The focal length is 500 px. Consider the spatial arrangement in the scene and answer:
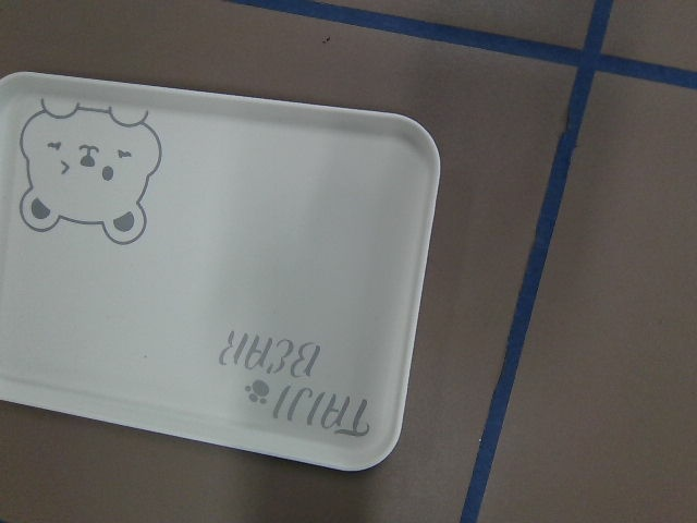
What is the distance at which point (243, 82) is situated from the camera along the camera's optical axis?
1.069 feet

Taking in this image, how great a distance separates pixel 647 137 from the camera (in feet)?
0.979

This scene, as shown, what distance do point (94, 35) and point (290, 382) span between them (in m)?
0.267

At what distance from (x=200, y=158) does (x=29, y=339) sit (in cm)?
17.4

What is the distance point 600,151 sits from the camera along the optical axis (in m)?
0.302

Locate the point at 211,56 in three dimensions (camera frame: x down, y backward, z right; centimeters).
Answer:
(-13.3, -32.8, -9.0)

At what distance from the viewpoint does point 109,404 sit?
0.341 m

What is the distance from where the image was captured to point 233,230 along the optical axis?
1.080ft

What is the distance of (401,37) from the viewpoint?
0.313 m

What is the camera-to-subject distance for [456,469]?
1.044 feet

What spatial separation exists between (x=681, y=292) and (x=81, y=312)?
15.11 inches

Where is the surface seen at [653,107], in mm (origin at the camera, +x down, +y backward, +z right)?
(-90, -297, 180)

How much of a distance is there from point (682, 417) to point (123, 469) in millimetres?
362

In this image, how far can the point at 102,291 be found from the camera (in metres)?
0.341

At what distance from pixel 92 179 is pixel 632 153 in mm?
345

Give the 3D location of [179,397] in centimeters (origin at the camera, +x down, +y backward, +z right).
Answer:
(9.2, -33.7, -11.4)

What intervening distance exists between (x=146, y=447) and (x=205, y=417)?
0.049m

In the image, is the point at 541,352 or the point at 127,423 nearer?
the point at 541,352

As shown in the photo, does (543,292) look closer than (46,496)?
Yes

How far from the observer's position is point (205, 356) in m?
0.334

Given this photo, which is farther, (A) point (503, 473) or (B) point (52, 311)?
(B) point (52, 311)
